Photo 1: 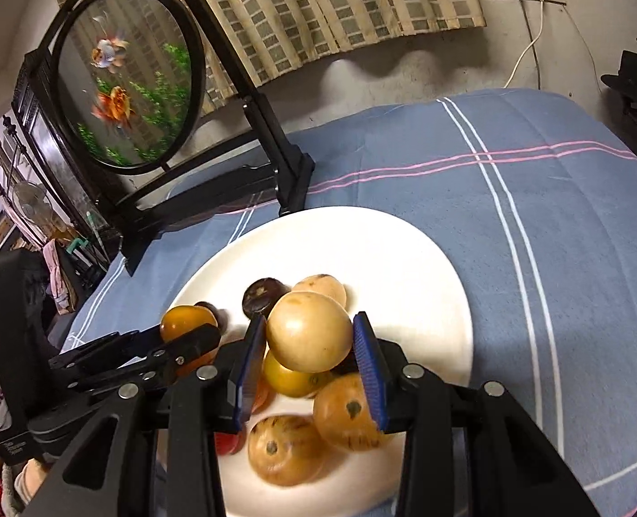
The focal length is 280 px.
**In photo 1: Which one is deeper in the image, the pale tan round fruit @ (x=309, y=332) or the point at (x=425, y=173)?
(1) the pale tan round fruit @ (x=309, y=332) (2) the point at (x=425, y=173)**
(2)

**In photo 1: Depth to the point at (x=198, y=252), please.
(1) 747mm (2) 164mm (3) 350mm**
(3)

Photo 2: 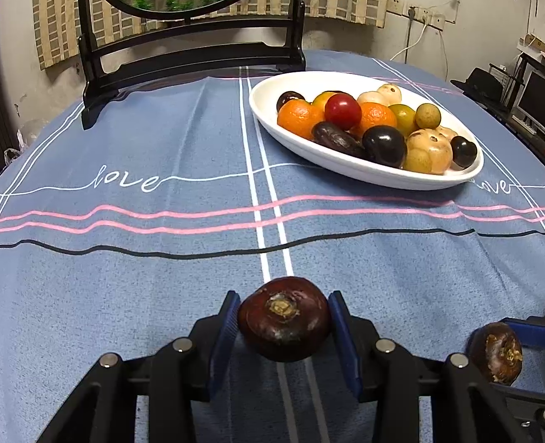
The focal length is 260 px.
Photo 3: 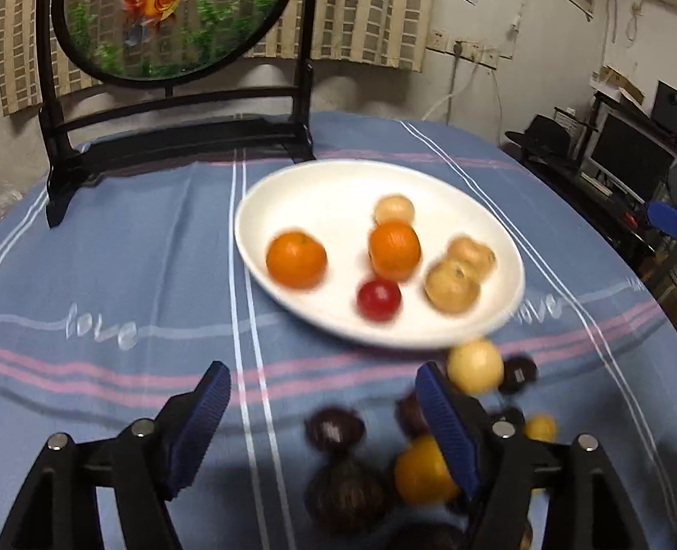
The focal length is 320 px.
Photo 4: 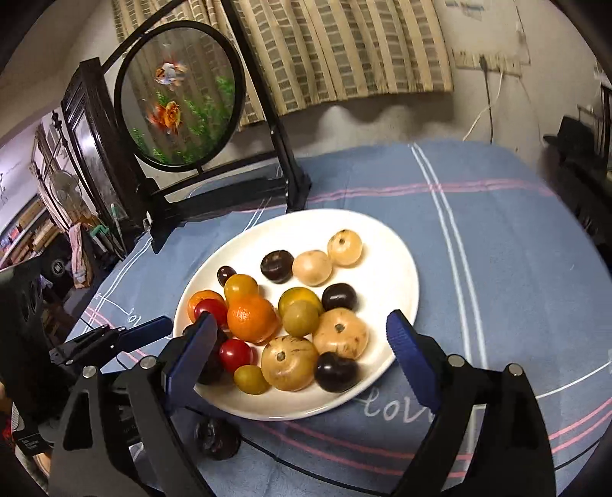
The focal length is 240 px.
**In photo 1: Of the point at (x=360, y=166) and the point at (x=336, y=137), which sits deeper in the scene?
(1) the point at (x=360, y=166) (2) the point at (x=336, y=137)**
(2)

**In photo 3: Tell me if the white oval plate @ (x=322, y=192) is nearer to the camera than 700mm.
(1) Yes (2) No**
(1)

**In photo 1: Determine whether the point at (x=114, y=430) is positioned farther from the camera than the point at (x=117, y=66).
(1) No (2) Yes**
(1)

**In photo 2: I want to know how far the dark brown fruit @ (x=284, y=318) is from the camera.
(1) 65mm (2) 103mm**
(2)

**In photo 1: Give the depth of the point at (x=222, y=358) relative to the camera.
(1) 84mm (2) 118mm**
(1)

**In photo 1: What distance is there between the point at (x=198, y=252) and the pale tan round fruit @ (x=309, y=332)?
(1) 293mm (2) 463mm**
(1)

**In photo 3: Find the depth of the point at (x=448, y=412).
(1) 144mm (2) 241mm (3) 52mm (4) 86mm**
(4)

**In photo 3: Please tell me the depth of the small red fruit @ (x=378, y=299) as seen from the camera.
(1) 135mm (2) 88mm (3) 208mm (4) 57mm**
(3)

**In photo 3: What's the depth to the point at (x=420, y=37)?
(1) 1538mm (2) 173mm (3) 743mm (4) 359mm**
(3)

